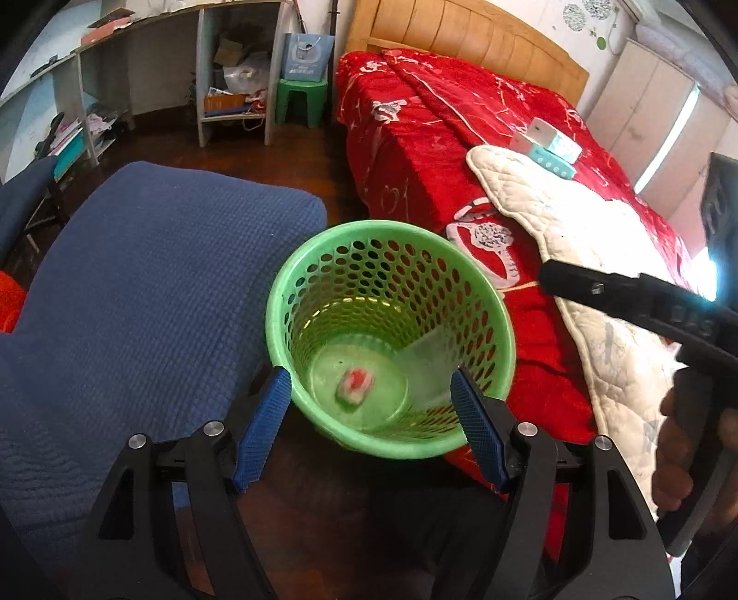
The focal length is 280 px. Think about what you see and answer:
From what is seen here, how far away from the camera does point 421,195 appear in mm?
473

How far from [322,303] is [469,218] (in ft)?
0.842

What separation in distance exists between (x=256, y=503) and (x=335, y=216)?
92.9 cm

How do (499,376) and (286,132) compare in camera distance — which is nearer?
(499,376)

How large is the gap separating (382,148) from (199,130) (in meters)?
1.038

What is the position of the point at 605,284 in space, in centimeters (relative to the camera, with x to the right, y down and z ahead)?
(10.5, -0.6, 9.6)

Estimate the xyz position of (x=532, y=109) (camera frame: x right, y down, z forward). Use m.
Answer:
(0.879, -1.029, 1.110)

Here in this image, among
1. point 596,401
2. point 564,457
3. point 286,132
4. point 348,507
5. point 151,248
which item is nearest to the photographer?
point 564,457

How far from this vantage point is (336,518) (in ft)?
1.590

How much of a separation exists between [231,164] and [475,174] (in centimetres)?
108.4

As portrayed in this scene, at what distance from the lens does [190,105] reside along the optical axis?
116.3 centimetres

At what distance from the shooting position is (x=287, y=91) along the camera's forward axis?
114.6cm

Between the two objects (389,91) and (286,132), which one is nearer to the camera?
(389,91)

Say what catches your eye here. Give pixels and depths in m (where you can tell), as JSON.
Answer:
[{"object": "blue chair seat", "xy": [139, 277], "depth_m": 0.236}, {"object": "green stool", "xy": [315, 92], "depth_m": 1.189}, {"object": "red blanket", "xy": [438, 139], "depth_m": 0.543}, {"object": "clear plastic tray", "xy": [427, 358]}, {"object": "green perforated waste basket", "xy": [323, 259], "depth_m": 0.329}]

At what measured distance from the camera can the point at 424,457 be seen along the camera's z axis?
21.6 centimetres

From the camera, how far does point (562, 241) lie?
0.985 feet

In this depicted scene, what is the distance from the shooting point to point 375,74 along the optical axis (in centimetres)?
85.0

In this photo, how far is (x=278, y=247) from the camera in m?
0.306
